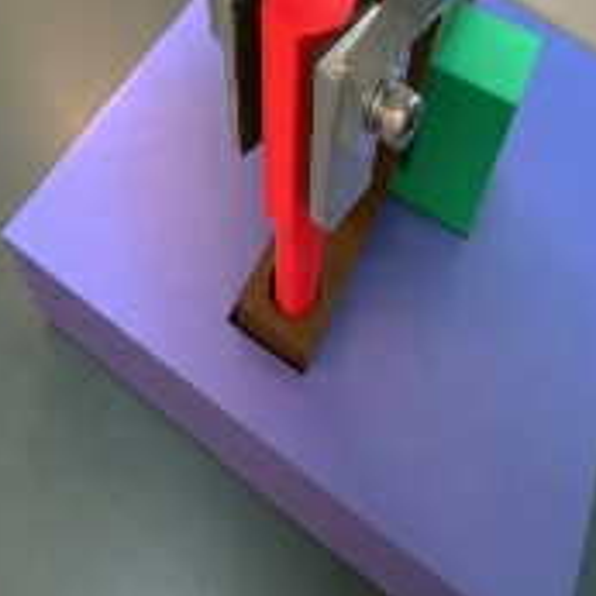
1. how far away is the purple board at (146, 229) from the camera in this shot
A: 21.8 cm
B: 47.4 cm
A: 21.8 cm
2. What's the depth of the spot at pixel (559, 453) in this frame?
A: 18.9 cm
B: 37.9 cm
A: 18.9 cm
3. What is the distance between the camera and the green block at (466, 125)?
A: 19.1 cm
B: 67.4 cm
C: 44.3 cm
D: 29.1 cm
A: 19.1 cm
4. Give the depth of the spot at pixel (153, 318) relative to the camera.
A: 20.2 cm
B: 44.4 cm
A: 20.2 cm
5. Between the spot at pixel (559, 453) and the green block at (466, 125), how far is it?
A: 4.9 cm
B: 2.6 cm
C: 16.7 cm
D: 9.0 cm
D: 9.0 cm
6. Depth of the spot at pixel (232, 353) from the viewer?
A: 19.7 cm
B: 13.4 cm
A: 19.7 cm
